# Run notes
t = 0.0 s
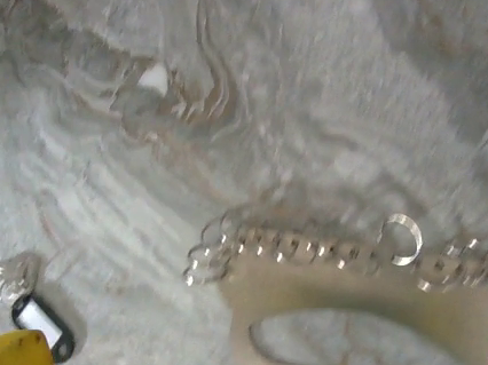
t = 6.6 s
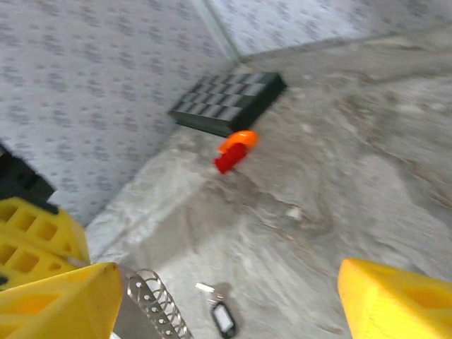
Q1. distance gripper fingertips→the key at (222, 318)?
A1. 0.275 m.

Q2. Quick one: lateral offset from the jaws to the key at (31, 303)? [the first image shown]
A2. 0.139 m left.

